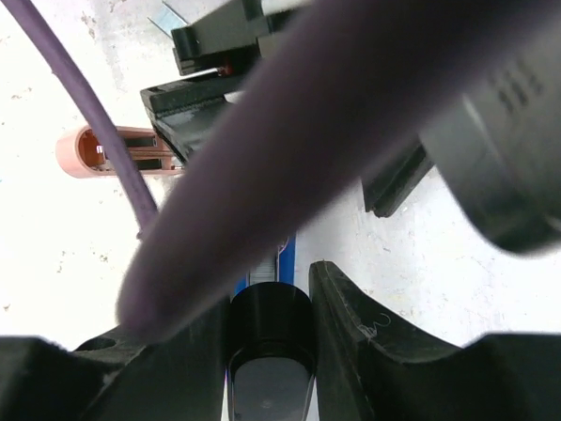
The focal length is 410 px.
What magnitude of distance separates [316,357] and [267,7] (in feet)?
0.316

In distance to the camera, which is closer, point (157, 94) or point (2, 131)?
point (157, 94)

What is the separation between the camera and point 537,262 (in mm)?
220

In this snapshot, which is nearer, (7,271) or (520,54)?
(520,54)

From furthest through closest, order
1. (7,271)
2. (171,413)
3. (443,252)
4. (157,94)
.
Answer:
1. (7,271)
2. (443,252)
3. (157,94)
4. (171,413)

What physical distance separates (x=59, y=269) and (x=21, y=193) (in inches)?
2.01

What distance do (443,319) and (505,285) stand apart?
38 mm

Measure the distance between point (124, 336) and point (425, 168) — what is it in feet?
0.443

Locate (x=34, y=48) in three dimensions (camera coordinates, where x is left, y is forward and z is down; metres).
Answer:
(0.144, 0.237, -0.095)

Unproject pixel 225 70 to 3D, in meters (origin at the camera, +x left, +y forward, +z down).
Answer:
(0.019, 0.142, -0.048)

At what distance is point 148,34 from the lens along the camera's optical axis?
0.230 metres

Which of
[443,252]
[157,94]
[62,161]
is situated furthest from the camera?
[443,252]

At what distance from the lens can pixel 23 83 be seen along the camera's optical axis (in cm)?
23.8

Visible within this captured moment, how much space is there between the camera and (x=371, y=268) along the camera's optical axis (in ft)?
0.747

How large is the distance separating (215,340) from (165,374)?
46 millimetres

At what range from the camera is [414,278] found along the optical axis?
0.741 feet

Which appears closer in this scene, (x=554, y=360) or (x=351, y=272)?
(x=554, y=360)

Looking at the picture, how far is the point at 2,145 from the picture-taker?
9.52 inches

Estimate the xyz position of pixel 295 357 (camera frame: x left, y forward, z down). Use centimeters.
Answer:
(-0.4, 11.8, 4.3)

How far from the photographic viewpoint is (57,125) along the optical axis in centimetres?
23.8

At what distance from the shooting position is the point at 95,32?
23.3cm

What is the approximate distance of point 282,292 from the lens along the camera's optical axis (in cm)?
13.2

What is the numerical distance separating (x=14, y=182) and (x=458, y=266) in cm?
26.2
